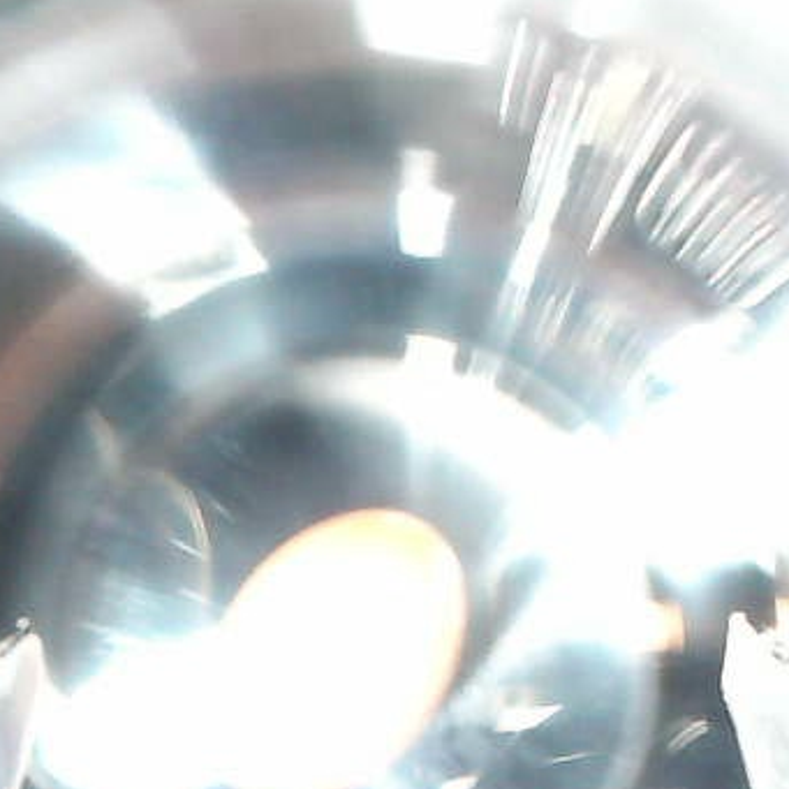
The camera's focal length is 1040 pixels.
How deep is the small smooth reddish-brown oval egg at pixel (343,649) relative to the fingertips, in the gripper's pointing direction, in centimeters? I'd say 10.7 cm.
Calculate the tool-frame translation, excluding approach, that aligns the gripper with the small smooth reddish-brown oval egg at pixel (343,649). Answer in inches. It's 0.6 in left and 2.6 in down in the gripper's frame.
